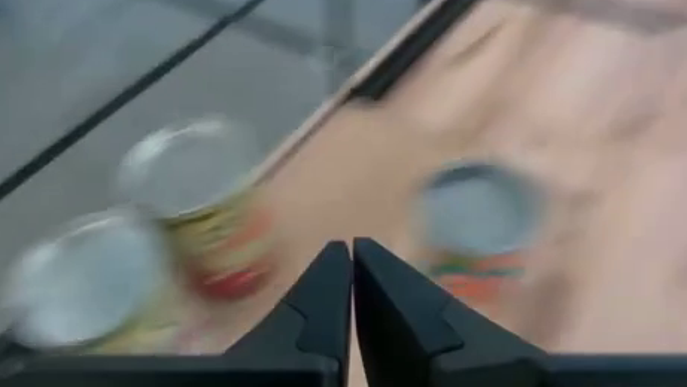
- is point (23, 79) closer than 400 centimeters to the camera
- Yes
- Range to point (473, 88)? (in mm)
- 469 millimeters
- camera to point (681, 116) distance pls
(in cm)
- 42.8 centimeters
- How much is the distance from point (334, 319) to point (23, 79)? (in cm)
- 229.9 centimeters
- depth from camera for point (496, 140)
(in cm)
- 42.8 centimeters
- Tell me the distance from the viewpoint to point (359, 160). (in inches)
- 14.6 inches
